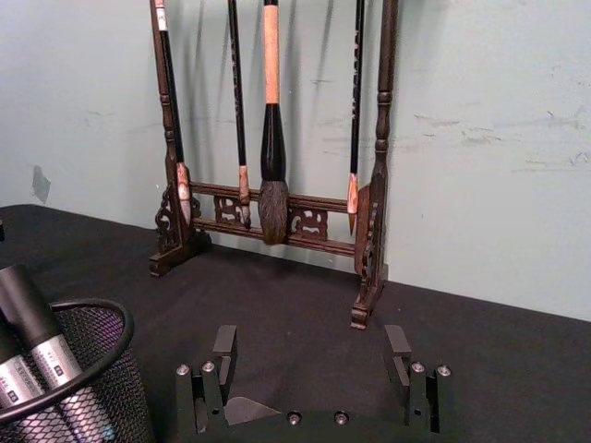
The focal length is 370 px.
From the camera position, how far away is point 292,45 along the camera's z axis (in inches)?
14.96

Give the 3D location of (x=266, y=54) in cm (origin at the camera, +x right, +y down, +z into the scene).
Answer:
(-2.4, -14.7, 31.9)

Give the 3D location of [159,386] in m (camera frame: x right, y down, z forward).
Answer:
(-0.101, 0.124, 0.272)

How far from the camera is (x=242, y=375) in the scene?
0.921 ft

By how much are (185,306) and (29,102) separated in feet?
1.772

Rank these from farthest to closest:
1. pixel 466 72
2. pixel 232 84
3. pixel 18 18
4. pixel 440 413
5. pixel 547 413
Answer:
1. pixel 18 18
2. pixel 232 84
3. pixel 466 72
4. pixel 547 413
5. pixel 440 413

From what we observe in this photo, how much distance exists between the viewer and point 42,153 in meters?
0.674

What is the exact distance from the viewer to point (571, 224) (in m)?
0.311

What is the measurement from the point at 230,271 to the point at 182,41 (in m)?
0.290

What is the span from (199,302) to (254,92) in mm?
243

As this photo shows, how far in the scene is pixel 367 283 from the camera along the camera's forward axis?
337 mm

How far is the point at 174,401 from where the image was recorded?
25.9 cm

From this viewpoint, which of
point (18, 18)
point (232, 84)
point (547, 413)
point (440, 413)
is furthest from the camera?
point (18, 18)

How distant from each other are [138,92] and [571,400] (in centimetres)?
57.2

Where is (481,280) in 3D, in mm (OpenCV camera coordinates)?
(189, 59, 362)

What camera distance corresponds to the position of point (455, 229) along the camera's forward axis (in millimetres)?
359

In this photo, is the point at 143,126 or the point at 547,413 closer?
the point at 547,413

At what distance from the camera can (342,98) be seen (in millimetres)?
374

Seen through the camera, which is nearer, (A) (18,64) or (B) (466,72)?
(B) (466,72)

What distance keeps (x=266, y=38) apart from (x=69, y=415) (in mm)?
300

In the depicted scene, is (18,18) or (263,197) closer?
(263,197)

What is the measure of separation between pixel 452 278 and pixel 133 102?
479 mm

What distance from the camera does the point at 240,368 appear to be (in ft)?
0.946
